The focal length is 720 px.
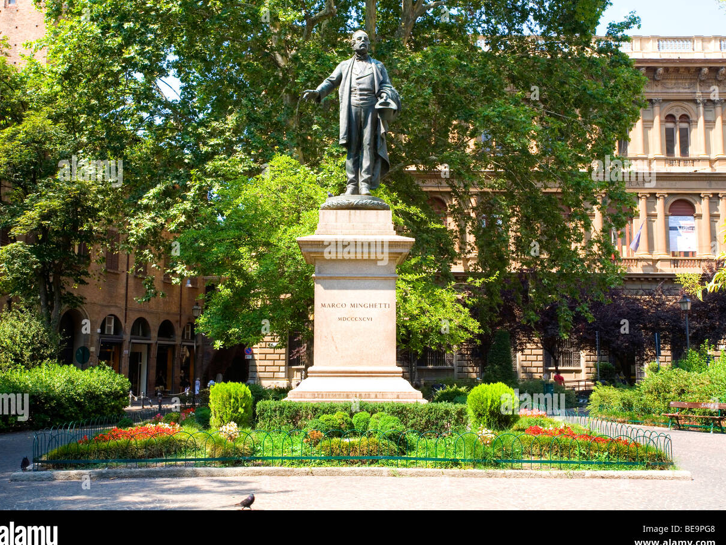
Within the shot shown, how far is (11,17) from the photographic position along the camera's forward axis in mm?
45554

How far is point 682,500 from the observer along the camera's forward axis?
28.4 feet

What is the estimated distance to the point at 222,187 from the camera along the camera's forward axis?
22789mm

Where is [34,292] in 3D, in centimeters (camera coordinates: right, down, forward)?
(-1306, 80, 2853)

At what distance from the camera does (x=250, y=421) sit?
14.0 m

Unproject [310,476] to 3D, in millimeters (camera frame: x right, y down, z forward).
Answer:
(-738, 2887, 10193)

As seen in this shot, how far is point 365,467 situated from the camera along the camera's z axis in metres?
10.3

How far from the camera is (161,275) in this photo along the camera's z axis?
49245 mm

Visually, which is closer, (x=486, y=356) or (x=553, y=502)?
(x=553, y=502)

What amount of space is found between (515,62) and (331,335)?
1767 cm

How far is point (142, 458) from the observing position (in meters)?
10.9

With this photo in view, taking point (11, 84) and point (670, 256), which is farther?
point (670, 256)

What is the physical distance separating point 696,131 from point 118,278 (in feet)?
125

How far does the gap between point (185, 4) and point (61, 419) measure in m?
13.6

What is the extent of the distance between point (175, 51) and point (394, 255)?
15.9 metres

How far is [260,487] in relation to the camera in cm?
913

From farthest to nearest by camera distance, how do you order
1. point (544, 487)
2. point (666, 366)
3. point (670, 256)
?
point (670, 256) → point (666, 366) → point (544, 487)

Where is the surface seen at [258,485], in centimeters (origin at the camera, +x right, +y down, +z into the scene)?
(-136, 276, 933)

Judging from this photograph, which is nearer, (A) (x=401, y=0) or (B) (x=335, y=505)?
(B) (x=335, y=505)

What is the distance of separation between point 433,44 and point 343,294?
17.9 meters

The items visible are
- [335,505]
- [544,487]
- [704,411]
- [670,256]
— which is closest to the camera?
[335,505]

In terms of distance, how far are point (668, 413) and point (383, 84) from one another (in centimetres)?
1508

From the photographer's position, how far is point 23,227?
85.8 feet
